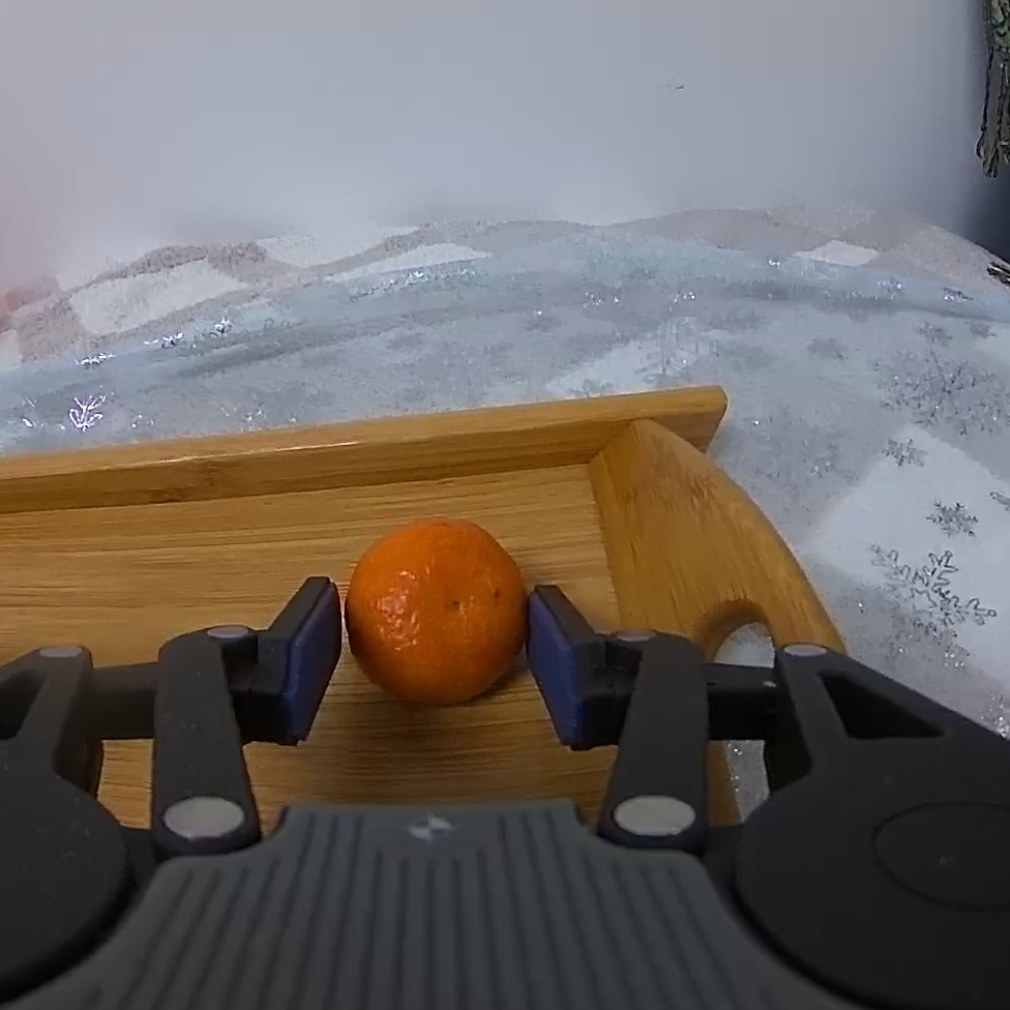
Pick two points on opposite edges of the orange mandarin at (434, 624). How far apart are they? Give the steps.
True span ≈ 4.0 cm
Opposite edges: (430, 704), (441, 517)
Span in pixels = sqrt((441 - 430)^2 + (704 - 517)^2) = 187 px
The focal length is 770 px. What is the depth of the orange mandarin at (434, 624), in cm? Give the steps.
Distance = focal length * true span / span in pixels = 770 * 4.0 / 187 = 16.5 cm
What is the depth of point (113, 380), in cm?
31.9
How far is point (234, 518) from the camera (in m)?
0.225
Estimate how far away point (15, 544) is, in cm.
22.6
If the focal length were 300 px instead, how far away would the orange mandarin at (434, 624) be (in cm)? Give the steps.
Distance = focal length * true span / span in pixels = 300 * 4.0 / 187 = 6.4 cm
